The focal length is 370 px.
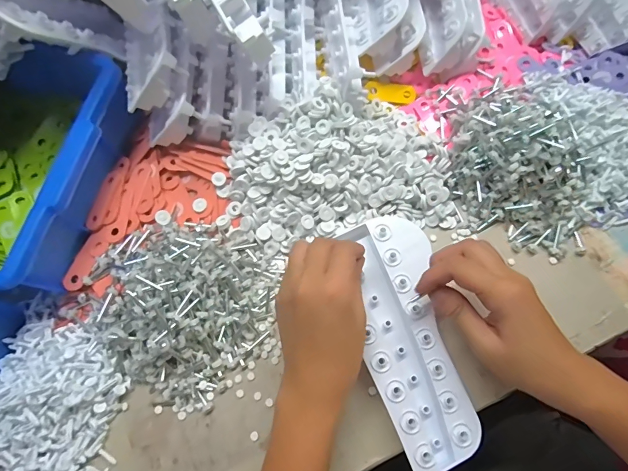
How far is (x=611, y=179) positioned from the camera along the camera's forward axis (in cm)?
39.1

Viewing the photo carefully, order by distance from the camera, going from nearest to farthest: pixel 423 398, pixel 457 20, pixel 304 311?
pixel 304 311 < pixel 423 398 < pixel 457 20

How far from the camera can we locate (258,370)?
1.242 ft

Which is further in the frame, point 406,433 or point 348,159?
point 348,159

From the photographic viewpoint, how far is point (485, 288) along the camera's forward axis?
0.920 ft

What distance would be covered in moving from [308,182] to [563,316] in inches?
11.76

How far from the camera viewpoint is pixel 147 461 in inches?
14.06

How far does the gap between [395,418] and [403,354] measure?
59mm

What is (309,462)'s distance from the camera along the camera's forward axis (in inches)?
11.30

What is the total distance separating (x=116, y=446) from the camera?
14.39 inches

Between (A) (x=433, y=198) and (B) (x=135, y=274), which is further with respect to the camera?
(A) (x=433, y=198)

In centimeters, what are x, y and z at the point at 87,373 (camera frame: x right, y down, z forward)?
(-21.7, 13.3, 36.6)

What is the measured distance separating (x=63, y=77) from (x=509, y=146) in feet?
1.57

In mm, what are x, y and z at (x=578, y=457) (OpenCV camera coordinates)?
(298, 250, 410)

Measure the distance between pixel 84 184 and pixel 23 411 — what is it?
216mm

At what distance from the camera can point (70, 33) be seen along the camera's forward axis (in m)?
0.36

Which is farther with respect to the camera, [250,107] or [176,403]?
[250,107]

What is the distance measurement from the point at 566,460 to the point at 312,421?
327 millimetres

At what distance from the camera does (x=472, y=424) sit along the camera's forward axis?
0.32 m

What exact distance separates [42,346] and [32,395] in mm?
58

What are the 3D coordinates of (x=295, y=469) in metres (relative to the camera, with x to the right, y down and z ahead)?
(-0.014, 0.180, 0.287)

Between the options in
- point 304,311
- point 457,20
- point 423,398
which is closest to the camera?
point 304,311

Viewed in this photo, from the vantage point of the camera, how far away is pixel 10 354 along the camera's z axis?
0.38 metres
